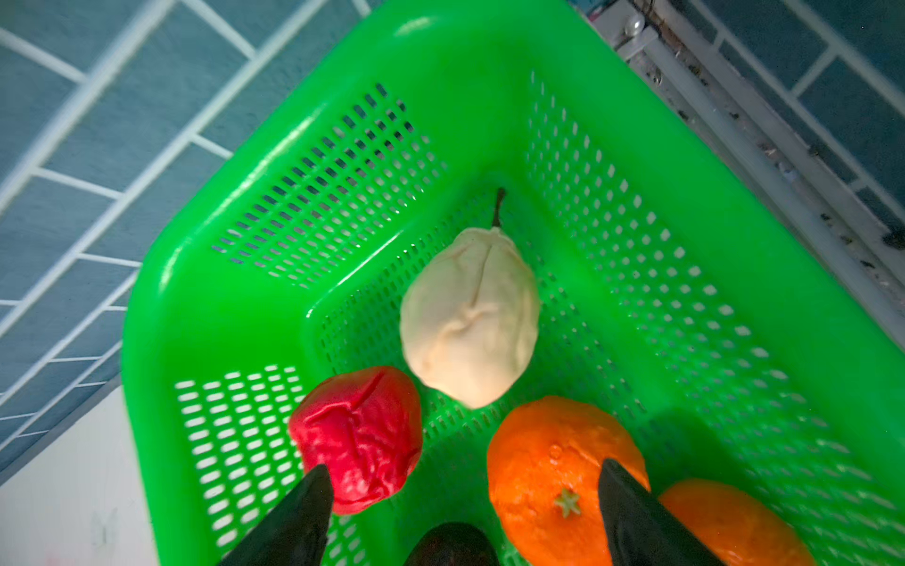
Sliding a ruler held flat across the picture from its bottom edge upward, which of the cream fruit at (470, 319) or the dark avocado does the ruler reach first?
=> the dark avocado
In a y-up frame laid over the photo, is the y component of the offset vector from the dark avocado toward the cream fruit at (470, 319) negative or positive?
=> positive
